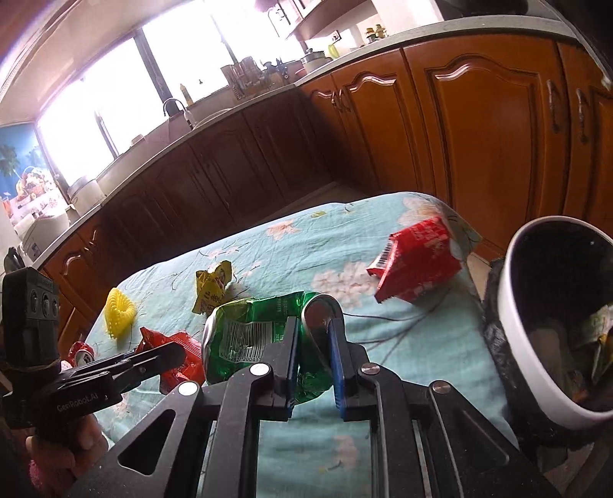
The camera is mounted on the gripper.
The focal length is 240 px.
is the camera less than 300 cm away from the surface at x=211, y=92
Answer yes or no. Yes
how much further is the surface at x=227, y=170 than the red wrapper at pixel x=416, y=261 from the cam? The surface at x=227, y=170 is 109 cm farther back.
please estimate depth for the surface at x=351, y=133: 98 cm, roughly.
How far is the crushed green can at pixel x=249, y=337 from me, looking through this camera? Depth: 13 cm.
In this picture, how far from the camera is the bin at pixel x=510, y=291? I'd estimate 12 cm.
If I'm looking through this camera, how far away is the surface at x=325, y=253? The depth is 29 cm.
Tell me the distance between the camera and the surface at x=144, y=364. 12 cm or so.
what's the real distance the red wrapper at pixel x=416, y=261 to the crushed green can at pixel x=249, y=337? approx 13 cm
